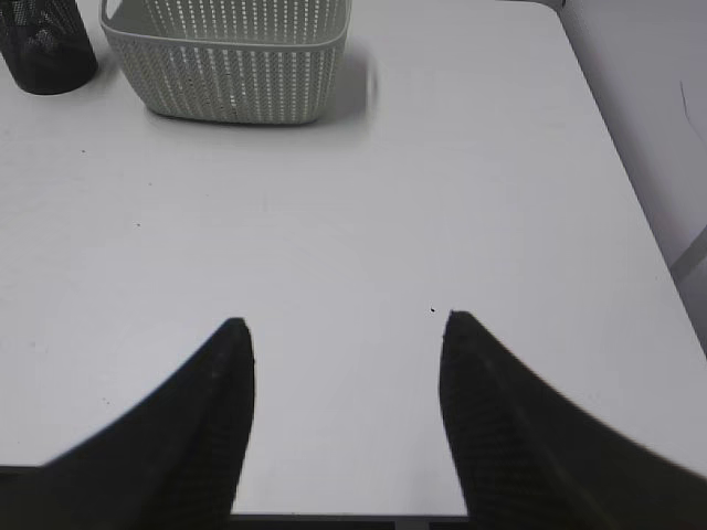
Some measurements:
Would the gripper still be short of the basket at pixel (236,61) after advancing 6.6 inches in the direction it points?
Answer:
Yes.
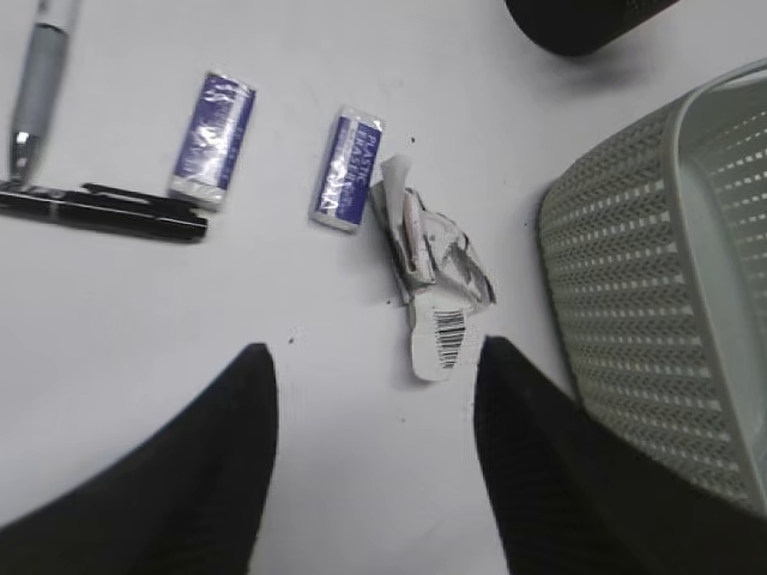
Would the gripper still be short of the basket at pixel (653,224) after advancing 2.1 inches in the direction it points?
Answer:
Yes.
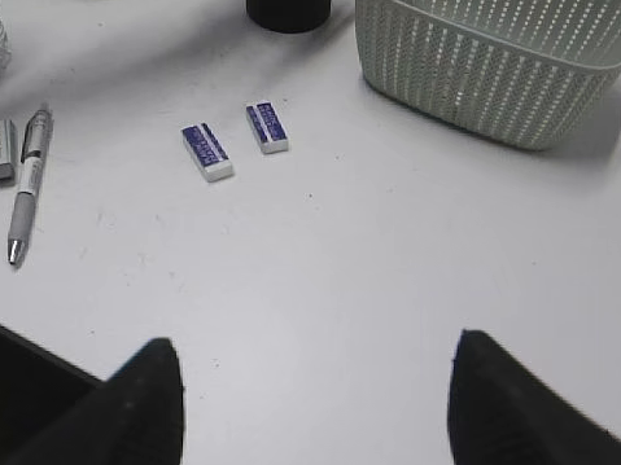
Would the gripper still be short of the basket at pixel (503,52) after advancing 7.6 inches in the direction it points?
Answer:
Yes.
